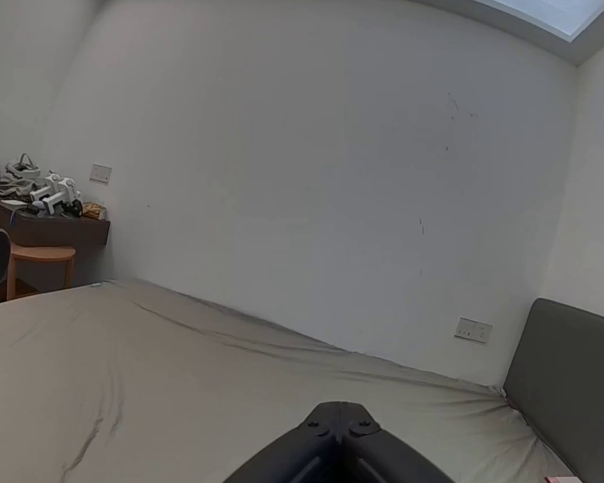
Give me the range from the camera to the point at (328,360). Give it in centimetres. 126.1 centimetres
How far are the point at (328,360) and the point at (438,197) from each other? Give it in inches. 34.4 inches
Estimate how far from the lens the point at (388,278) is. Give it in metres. 1.414 metres
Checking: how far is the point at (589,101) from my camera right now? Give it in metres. 1.109 metres
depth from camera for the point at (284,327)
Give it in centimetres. 149.7 centimetres
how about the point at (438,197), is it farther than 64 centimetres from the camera Yes
